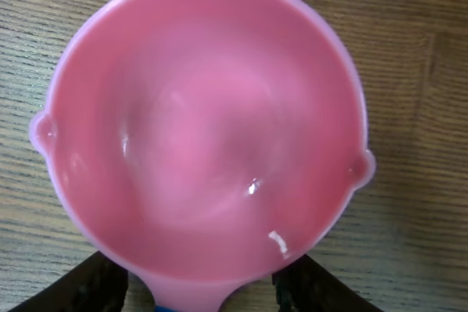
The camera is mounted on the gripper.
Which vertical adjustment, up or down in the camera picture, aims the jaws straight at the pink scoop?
Up.
